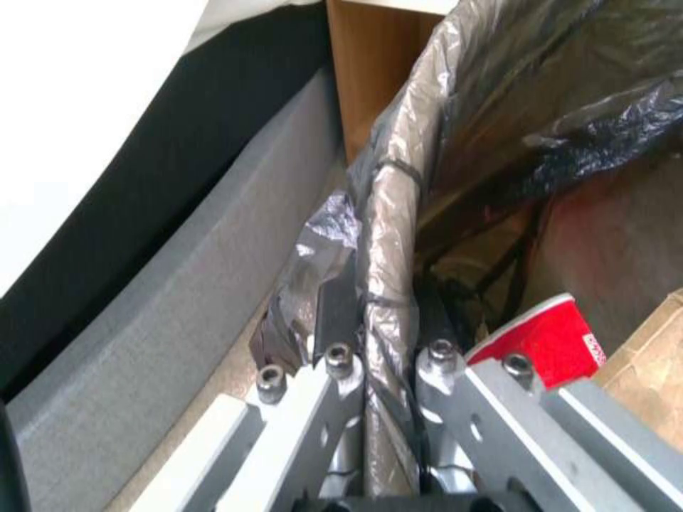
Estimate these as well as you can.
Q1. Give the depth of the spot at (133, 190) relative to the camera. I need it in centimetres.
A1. roughly 40.1cm

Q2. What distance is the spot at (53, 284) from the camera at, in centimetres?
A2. roughly 36.6cm

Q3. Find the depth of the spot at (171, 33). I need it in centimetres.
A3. roughly 31.7cm

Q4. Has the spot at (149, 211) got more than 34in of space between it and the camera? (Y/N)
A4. N

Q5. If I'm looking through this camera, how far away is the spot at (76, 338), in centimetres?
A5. roughly 42.7cm

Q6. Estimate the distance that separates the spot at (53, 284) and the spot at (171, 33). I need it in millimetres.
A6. roughly 234mm

